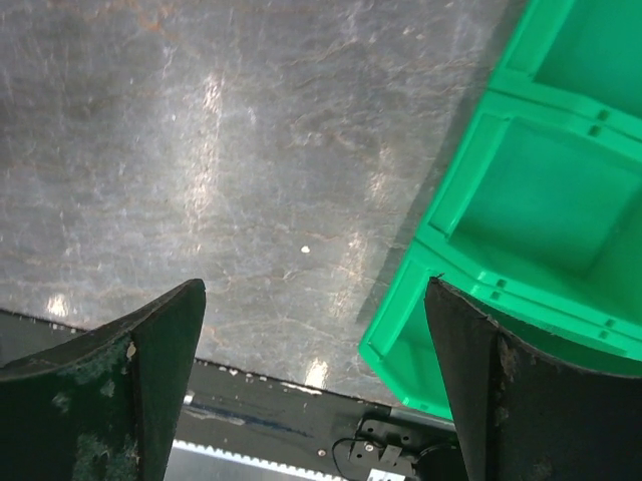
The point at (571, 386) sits 7 centimetres from the camera.
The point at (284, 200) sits 34 centimetres from the camera.
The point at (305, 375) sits 41 centimetres from the camera.
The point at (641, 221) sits 31 centimetres from the camera.
